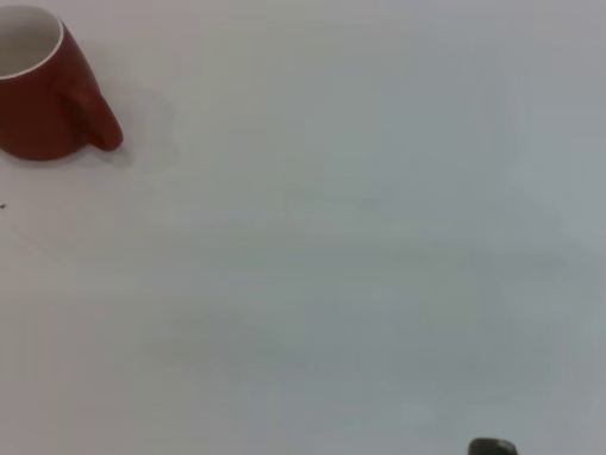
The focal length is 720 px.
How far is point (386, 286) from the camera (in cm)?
53.0
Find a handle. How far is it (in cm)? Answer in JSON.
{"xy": [99, 124], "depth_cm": 54.4}
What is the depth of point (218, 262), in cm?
53.5
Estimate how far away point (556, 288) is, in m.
0.534
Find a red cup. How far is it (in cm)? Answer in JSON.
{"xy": [54, 107], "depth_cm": 52.7}
